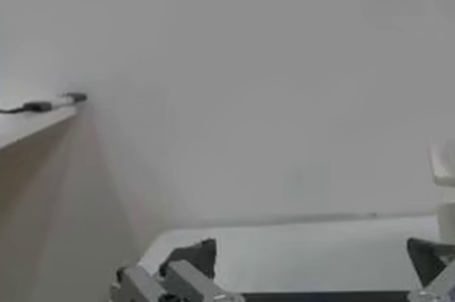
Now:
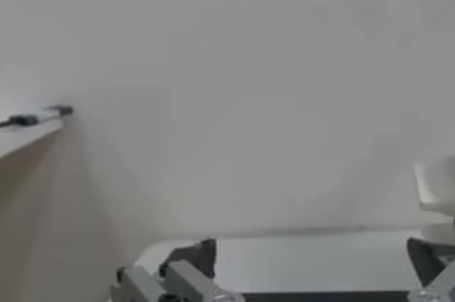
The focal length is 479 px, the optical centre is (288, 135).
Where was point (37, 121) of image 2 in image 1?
[50, 107]
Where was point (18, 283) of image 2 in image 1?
[34, 270]
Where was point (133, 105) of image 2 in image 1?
[145, 91]
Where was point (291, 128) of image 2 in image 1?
[304, 113]
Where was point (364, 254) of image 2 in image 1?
[378, 240]
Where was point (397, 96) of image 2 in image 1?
[411, 80]
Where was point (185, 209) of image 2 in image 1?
[198, 196]
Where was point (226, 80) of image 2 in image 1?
[238, 65]
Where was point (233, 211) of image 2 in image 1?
[246, 197]
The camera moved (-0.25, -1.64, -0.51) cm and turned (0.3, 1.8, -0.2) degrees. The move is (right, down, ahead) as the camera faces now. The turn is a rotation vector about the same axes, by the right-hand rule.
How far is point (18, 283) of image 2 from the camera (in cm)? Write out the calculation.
Match in image 1: (34, 270)
Lens distortion: small
Without the rotation = (34, 270) rotated by (-0.3, -1.8, 0.2) degrees = (13, 274)
Disparity in y = 274 - 283 = -9 px, too small to triangulate
Depth ≈ 78.6 cm
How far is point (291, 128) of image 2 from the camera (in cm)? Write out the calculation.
Match in image 1: (304, 113)
Lens distortion: small
Without the rotation = (304, 113) rotated by (-0.3, -1.8, 0.2) degrees = (289, 116)
Disparity in y = 116 - 128 = -12 px
Pixels from centre = 116 - 135 = -19 px
Depth = (focal length × move down - pixels from centre × move ahead) / disparity = (479 × (-1.64) - (-19) × (-0.51)) / (-12) = (-785.56 - 9.69) / (-12) = -795.25 / (-12) = 66.3 cm
